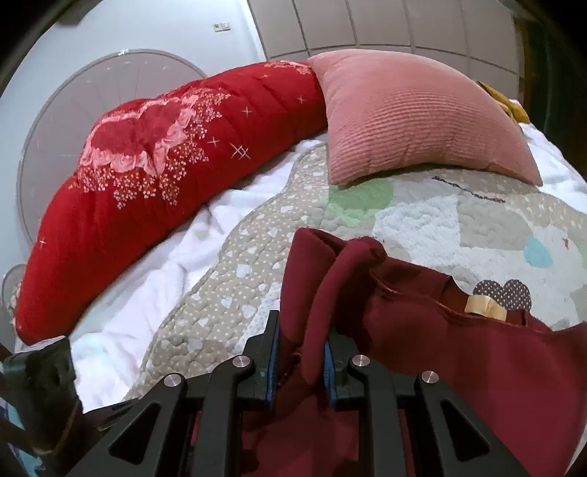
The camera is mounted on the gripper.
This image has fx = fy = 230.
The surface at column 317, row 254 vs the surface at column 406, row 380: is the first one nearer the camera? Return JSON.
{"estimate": false}
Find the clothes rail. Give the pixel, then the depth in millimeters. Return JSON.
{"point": null, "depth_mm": null}
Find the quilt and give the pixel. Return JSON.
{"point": [421, 219]}
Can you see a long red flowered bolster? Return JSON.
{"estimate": true}
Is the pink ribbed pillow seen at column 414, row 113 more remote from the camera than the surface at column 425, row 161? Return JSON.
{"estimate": false}
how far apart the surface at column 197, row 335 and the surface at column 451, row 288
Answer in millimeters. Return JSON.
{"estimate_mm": 246}
